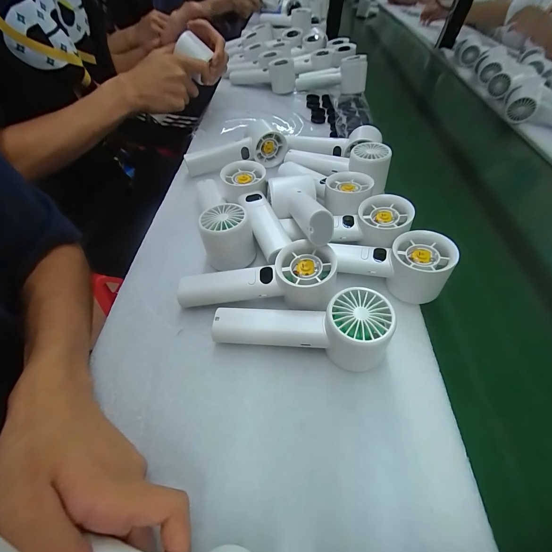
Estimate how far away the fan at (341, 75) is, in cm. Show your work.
Edges: (296, 78), (366, 78)
Actual size ≈ 17.1 cm
Size in the image = 366 - 296 = 70 px
Focal length ≈ 270 px
Distance = focal length · actual size / size in the image = 270 · 17.1 / 70 = 66.0 cm
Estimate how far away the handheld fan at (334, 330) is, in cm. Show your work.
Edges: (217, 309), (387, 345)
Actual size ≈ 15.5 cm
Size in the image = √((387 - 217)² + (345 - 309)²) = 174 px
Distance = focal length · actual size / size in the image = 270 · 15.5 / 174 = 24.1 cm
